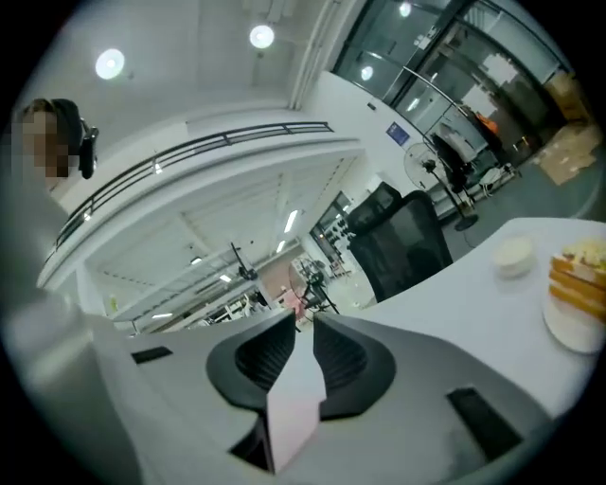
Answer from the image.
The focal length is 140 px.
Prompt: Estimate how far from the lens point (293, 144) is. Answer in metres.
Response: 2.099 m

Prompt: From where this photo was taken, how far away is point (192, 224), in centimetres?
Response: 207.7 cm

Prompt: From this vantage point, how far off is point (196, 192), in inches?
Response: 57.3 in

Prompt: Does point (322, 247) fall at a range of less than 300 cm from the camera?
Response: No

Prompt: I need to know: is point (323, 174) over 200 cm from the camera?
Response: Yes

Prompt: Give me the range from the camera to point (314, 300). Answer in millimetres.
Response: 3166 mm

